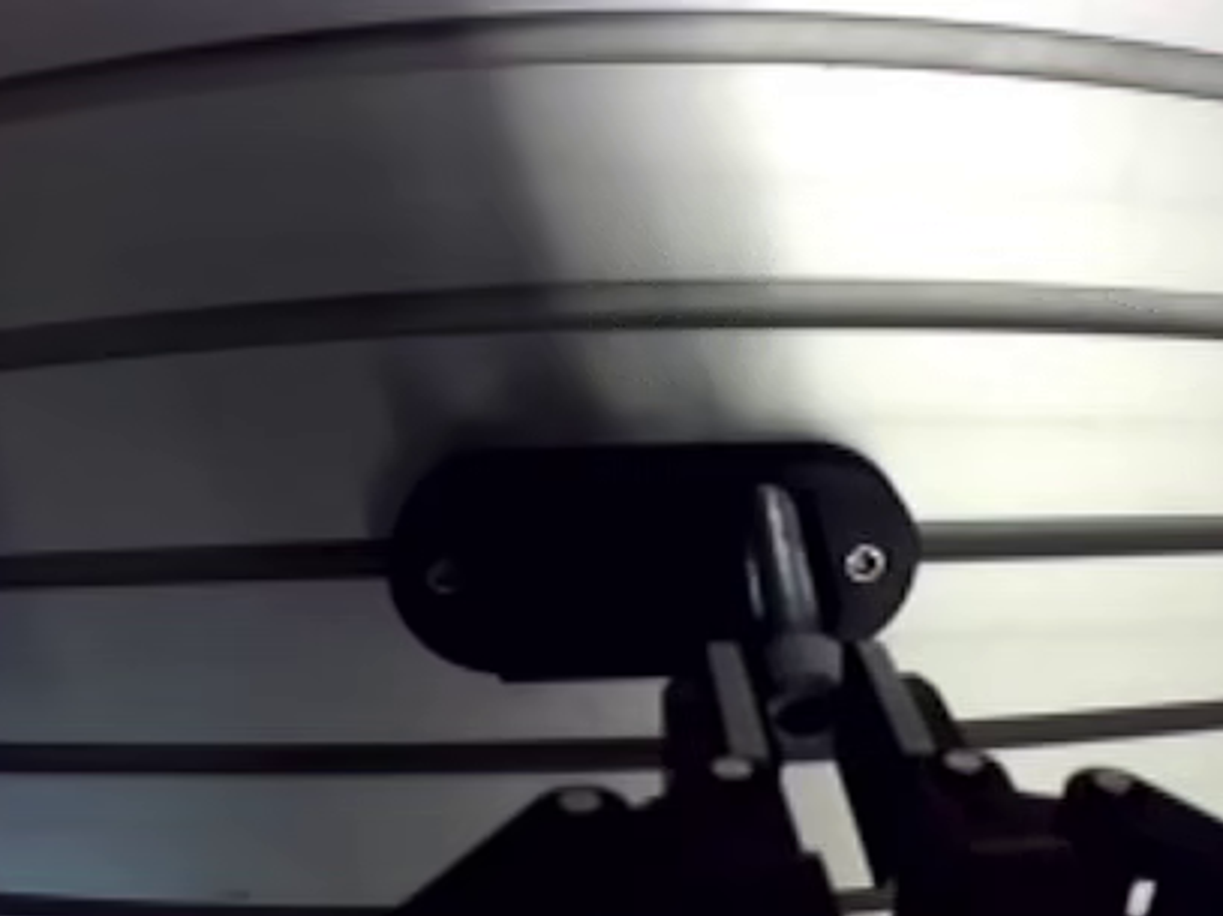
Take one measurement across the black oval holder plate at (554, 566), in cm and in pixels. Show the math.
Real span ~ 10.4 cm
Edge pixels: (385, 569), (920, 552)
Apparent span = sqrt((920 - 385)**2 + (569 - 552)**2) = 535 px
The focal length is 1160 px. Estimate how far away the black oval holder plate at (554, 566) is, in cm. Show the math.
Depth = focal length * real span / apparent span = 1160 * 10.4 / 535 = 22.5 cm
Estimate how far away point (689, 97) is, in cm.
19.0
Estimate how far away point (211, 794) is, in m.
0.258
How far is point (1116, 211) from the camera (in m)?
0.200
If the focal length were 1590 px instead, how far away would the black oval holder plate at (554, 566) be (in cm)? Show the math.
Depth = focal length * real span / apparent span = 1590 * 10.4 / 535 = 30.9 cm
